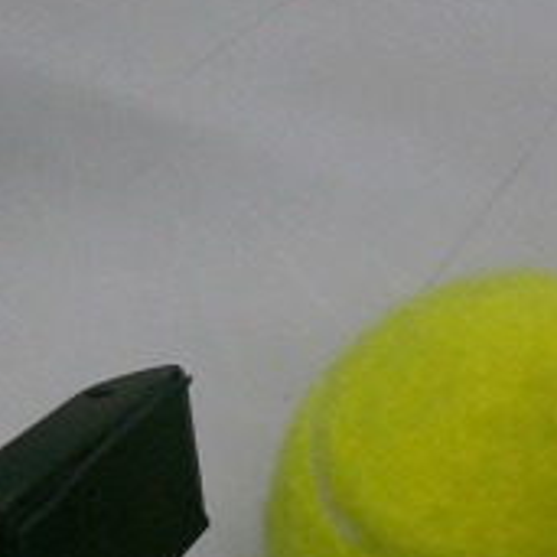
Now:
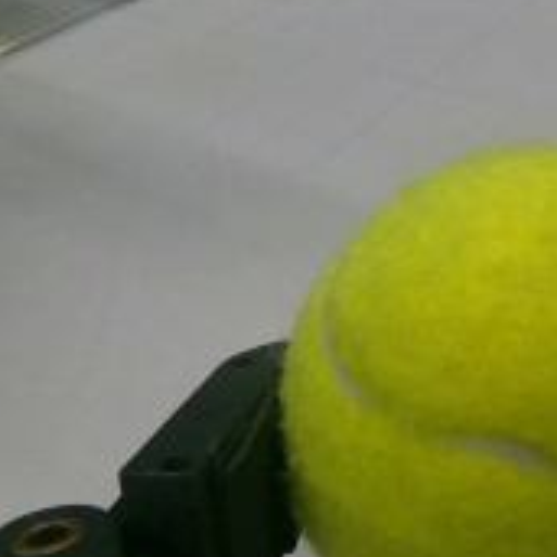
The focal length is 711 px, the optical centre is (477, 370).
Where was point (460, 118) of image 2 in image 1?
[335, 33]
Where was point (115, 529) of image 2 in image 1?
on the gripper
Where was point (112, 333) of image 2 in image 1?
out of view
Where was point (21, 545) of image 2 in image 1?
on the gripper
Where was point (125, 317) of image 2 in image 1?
out of view
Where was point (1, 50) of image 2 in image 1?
out of view
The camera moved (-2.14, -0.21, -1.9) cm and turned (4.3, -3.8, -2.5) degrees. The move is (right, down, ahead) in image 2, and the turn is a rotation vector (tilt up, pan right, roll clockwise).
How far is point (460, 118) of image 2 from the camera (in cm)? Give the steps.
In image 1: (335, 33)
Lens distortion: small
Without the rotation = (335, 33) rotated by (-4.3, 3.8, 2.5) degrees = (400, 95)
Disparity in x = 400 - 460 = -60 px
Pixels from centre = 400 - 477 = -77 px
Depth = (focal length * move right - pixels from centre * move ahead) / disparity = (711 * (-2.14) - (-77) * (-1.9)) / (-60) = (-1521.54 - 146.3) / (-60) = -1667.84 / (-60) = 27.8 cm
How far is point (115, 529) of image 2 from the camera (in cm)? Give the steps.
In image 1: it moves with the camera, so can't triangulate
Estimated depth: about 6.4 cm
